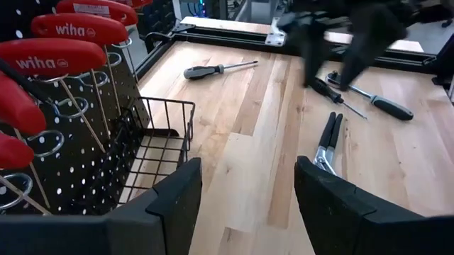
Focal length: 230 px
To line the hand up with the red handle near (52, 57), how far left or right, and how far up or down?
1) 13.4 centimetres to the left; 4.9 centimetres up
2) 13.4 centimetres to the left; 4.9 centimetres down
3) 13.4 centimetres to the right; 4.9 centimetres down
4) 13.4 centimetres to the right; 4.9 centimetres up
1
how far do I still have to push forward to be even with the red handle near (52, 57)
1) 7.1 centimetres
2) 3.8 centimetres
1
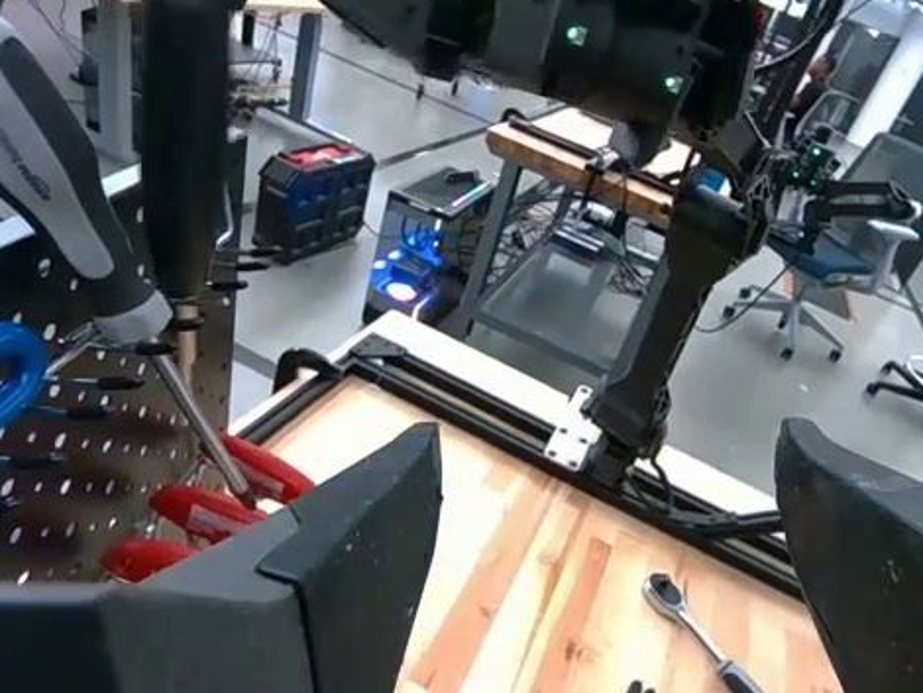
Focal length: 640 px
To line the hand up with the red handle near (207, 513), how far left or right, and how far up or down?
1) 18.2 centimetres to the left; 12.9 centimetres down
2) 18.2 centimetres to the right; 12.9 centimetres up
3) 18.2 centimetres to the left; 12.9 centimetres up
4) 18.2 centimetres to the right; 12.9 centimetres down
1
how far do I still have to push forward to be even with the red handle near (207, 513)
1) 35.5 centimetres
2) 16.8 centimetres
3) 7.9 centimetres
2
